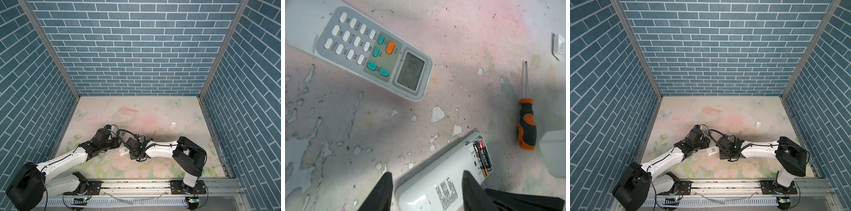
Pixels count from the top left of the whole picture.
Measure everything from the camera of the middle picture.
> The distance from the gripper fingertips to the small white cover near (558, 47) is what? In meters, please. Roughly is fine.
roughly 0.43 meters
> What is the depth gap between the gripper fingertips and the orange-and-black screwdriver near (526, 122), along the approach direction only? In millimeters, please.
The orange-and-black screwdriver near (526, 122) is 124 millimeters ahead.
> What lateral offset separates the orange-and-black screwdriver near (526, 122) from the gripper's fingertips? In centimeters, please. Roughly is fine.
Probably 17 centimeters right.
